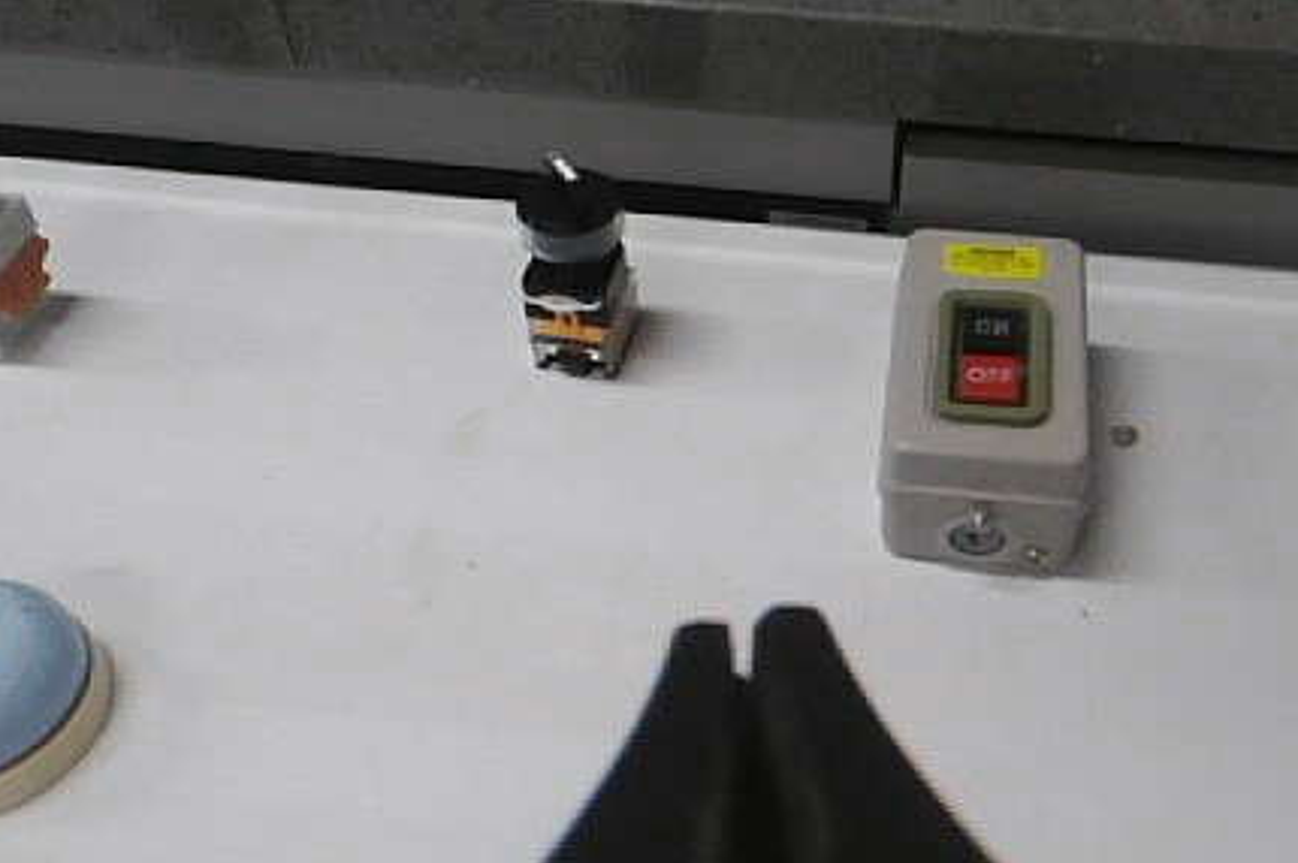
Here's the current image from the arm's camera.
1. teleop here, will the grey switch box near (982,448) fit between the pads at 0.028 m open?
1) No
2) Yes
1) No
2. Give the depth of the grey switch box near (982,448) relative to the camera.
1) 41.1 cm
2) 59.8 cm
1) 41.1 cm
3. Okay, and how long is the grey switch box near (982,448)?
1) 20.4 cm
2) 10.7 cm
2) 10.7 cm
